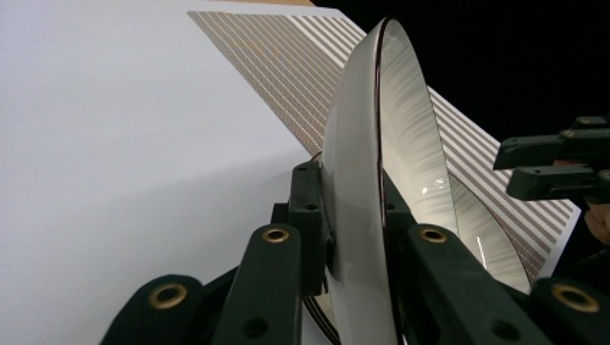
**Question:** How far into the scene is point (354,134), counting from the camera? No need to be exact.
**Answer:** 8 cm.

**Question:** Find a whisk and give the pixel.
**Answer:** I can't see the whisk here.

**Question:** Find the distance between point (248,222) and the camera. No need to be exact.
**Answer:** 22 cm.

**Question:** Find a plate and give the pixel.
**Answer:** (360,178)

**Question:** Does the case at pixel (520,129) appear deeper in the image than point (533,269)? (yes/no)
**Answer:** I can't see the case here.

